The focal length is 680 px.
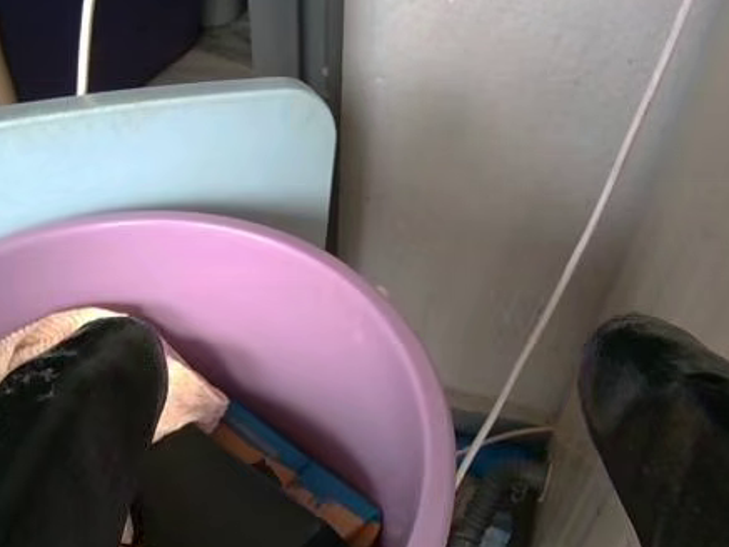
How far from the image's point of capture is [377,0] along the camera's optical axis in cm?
69.6

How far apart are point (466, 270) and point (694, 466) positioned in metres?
0.802

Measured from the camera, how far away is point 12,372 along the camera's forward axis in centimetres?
7.5

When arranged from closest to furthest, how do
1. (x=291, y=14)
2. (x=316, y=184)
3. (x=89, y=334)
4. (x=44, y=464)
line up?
(x=44, y=464)
(x=89, y=334)
(x=316, y=184)
(x=291, y=14)

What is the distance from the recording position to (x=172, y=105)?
42.1cm

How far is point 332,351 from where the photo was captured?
0.396 m

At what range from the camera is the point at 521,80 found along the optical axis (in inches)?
28.02

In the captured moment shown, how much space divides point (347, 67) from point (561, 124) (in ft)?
0.769

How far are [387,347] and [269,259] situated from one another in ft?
0.339

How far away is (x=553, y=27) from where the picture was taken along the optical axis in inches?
26.54

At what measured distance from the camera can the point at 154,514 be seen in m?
0.346

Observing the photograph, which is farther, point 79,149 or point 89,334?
point 79,149

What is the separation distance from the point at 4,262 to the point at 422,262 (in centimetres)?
56.4

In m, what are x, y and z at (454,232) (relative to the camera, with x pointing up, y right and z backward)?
(0.050, 0.110, -0.845)

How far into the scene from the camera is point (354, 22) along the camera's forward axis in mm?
715

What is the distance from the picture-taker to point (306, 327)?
0.408 meters

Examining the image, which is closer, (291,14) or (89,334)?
(89,334)

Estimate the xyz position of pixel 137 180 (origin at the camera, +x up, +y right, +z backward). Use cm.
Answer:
(6.0, -14.7, -43.6)

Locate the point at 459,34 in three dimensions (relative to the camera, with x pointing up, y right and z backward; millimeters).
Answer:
(239, 94, -699)

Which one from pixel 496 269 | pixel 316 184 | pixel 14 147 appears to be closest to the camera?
pixel 14 147

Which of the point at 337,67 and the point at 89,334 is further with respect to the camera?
the point at 337,67

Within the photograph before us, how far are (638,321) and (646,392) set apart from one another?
0.062ft

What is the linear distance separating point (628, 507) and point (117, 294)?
1.280 feet
